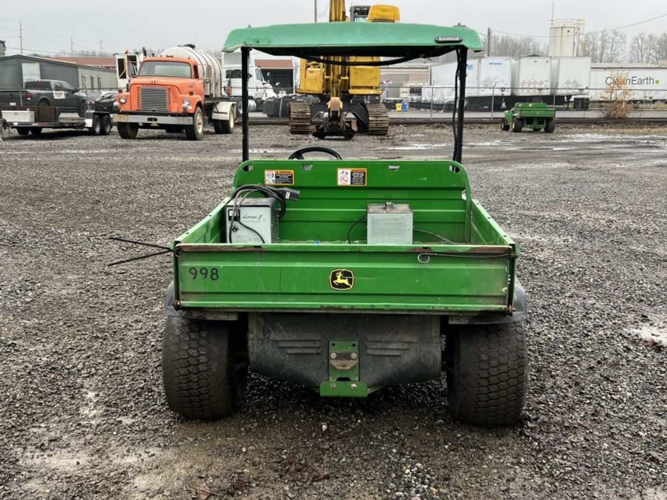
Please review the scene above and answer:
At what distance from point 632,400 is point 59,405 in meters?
3.20

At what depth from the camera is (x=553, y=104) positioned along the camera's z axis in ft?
144

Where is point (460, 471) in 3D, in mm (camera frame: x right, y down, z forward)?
(581, 1014, 3302)

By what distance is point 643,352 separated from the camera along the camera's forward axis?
4.82 metres

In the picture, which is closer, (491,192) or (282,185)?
(282,185)

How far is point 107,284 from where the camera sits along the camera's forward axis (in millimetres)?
6235

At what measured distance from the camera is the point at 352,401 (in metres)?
4.01

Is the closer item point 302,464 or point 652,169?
point 302,464

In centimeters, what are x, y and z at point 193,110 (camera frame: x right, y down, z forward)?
(-407, -405, 2064)

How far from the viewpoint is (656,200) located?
36.7ft

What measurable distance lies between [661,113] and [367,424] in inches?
1697

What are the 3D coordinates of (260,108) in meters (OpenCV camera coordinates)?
(-3.97, -7.72, 38.82)

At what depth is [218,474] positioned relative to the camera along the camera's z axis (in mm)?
3230

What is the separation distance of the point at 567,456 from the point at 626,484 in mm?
303

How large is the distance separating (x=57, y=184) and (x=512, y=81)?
121ft

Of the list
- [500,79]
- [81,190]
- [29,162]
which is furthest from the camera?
[500,79]

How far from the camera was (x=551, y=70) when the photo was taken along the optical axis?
44.4 meters

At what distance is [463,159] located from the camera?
17754 mm

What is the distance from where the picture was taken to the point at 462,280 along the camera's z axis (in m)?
3.21

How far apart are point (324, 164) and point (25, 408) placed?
239cm

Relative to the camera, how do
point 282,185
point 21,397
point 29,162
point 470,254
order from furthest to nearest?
point 29,162, point 282,185, point 21,397, point 470,254

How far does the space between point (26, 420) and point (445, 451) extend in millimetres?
2166

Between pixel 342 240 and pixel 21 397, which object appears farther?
pixel 342 240
